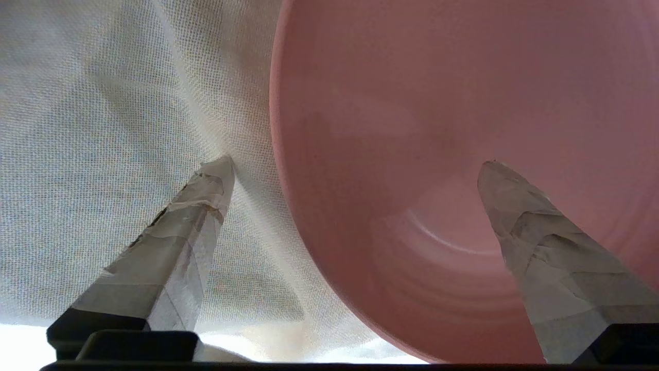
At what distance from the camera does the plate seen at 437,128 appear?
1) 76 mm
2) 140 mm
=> 2) 140 mm
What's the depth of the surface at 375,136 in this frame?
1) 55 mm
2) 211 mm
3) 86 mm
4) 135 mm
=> 4) 135 mm
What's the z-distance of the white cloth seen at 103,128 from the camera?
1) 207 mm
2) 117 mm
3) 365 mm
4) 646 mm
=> 2) 117 mm
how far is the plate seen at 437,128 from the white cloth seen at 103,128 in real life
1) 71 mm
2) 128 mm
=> 2) 128 mm
